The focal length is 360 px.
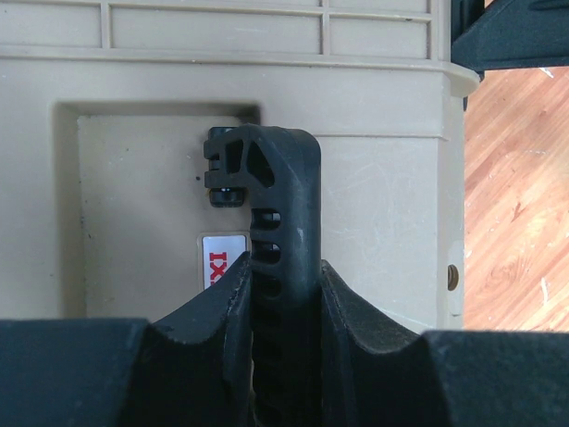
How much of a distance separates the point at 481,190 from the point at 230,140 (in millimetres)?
349

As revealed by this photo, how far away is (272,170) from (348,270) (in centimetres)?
7.0

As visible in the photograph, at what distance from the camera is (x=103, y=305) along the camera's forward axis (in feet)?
0.526

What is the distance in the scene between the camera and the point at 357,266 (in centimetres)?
16.1

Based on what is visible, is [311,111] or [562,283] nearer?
[311,111]

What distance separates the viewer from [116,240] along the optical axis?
0.523 ft

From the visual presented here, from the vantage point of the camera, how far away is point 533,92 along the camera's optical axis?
39.2 cm

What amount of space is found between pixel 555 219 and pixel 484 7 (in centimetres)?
33.6

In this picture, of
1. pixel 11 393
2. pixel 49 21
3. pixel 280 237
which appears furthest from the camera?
pixel 49 21

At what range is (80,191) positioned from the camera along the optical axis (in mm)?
157

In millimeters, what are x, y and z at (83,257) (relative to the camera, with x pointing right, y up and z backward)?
(-88, -20, -158)

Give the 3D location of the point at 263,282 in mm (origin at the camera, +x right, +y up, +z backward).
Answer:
(-7, -22, -116)

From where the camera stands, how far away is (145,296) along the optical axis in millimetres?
162

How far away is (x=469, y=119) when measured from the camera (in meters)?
0.384

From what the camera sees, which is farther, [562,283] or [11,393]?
[562,283]

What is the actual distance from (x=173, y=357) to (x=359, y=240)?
12.6 cm

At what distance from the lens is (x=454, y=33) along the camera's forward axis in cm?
16.6

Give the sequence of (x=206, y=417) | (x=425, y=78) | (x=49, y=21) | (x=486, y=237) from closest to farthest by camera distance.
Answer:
(x=206, y=417), (x=49, y=21), (x=425, y=78), (x=486, y=237)

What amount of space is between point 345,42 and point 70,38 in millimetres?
110

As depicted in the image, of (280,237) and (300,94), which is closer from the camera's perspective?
(280,237)

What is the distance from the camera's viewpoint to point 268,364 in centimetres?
11.1

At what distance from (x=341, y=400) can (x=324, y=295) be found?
0.122 ft

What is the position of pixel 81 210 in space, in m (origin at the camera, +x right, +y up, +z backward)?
(-0.089, 0.001, -0.158)
